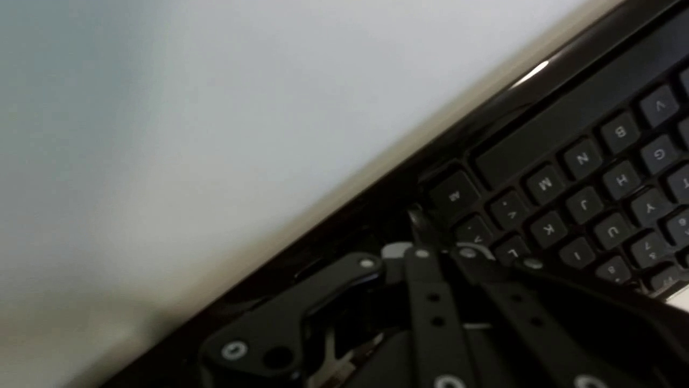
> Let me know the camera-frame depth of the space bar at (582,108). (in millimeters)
168 mm
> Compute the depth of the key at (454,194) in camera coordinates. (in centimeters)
17.4 cm
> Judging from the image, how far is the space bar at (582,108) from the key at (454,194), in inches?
2.5 in
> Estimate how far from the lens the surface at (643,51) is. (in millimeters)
164 mm
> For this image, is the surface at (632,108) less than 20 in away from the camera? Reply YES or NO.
YES
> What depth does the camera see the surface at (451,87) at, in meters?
0.172 m
